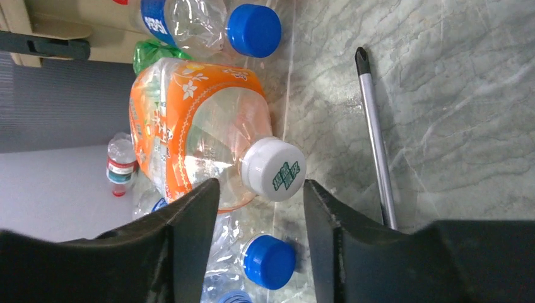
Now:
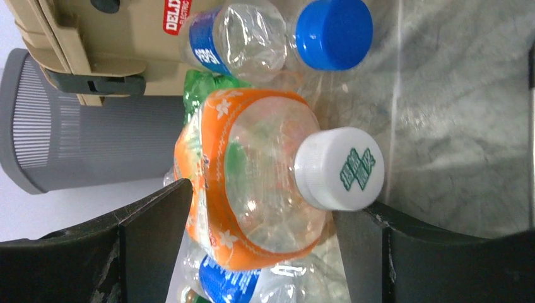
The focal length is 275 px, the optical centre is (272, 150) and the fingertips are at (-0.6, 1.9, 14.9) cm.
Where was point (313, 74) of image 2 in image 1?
[241, 57]
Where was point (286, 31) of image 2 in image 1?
[222, 22]
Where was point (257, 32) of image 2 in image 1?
[201, 16]
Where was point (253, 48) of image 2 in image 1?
[197, 28]
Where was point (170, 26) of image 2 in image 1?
out of view
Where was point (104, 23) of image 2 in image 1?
out of view
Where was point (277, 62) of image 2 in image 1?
[214, 43]
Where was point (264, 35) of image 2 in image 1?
[206, 19]
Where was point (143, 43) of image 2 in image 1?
[89, 8]
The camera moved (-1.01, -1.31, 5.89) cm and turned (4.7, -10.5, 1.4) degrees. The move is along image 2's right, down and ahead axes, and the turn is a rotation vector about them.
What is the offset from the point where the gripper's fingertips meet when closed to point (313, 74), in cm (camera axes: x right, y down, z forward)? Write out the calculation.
In image 1: (241, 57)
Lens distortion: small
With the camera's turn undone = (241, 57) rotated by (-4.7, 10.5, -1.4) degrees = (290, 82)
Disparity in x = 290 - 313 = -23 px
Pixels from centre = 290 - 272 = 18 px
Depth = (focal length * move right - pixels from centre * move ahead) / disparity = (275 * (-1.01) - 18 * 5.89) / (-23) = (-277.75 - 106.02) / (-23) = -383.77 / (-23) = 16.7 cm
Right of the camera = (x - centre x) * depth / focal length = (313 - 272) * 16.7 / 275 = 2.5 cm
Down from the camera = (y - centre y) * depth / focal length = (74 - 150) * 16.7 / 275 = -4.6 cm
From the fingertips = (right, down, depth) - fingertips = (2.5, -4.6, 16.7) - (-0.6, 1.9, 14.9) = (3.1, -6.5, 1.8) cm
Between the fingers? no
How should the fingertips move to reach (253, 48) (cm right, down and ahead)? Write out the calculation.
In image 1: (197, 28)
Lens distortion: small, but the parallax is too slight for a reliable depth
Depth by eye ≈ 15.2 cm
Right of the camera = (x - centre x) * depth / focal length = (253 - 272) * 15.2 / 275 = -1.1 cm
Down from the camera = (y - centre y) * depth / focal length = (48 - 150) * 15.2 / 275 = -5.6 cm
From the fingertips = (right, down, depth) - fingertips = (-1.1, -5.6, 15.2) - (-0.6, 1.9, 14.9) = (-0.5, -7.5, 0.3) cm
Between the fingers? no
